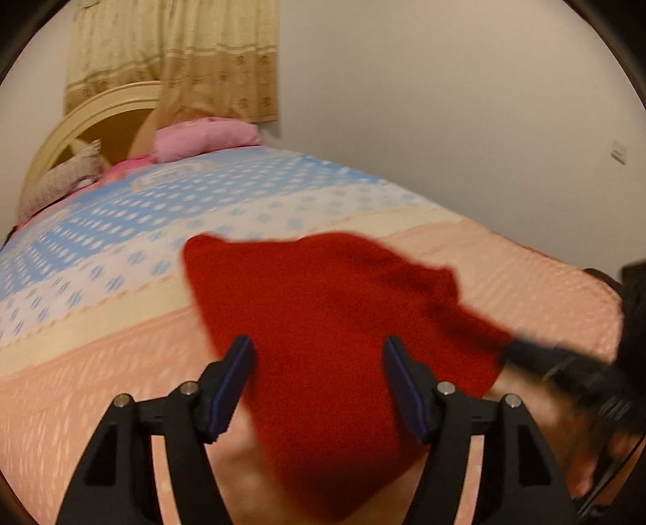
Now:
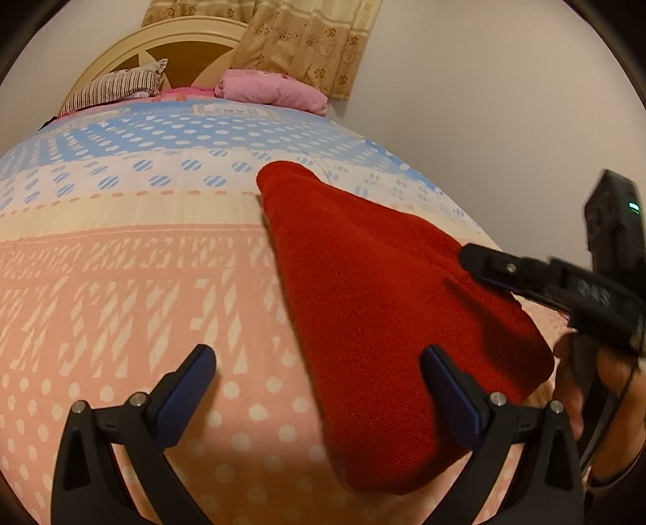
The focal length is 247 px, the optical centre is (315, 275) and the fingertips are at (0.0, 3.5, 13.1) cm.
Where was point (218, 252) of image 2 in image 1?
[173, 341]
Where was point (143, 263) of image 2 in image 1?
[119, 368]
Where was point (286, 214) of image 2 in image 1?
[207, 292]
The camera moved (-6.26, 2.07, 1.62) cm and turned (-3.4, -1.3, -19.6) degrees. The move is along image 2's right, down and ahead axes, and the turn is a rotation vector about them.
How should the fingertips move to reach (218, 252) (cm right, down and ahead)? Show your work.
In image 1: (173, 341)
Lens distortion: too large to triangulate
Depth by eye ≈ 18.5 cm
Right of the camera ≈ -7.7 cm
Down from the camera ≈ -1.9 cm
Offset = (right, down, depth) - fingertips = (-7.7, -1.9, 18.5) - (0.0, 3.5, 13.1) = (-7.7, -5.4, 5.4) cm
Is that point where the fingertips would close? no
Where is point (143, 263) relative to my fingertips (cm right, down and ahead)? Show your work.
In image 1: (119, 368)
Lens distortion: too large to triangulate
Depth by eye ≈ 15.1 cm
Right of the camera ≈ -12.8 cm
Down from the camera ≈ -1.0 cm
Offset = (right, down, depth) - fingertips = (-12.8, -1.0, 15.1) - (0.0, 3.5, 13.1) = (-12.8, -4.5, 2.0) cm
Is that point where the fingertips would close? no
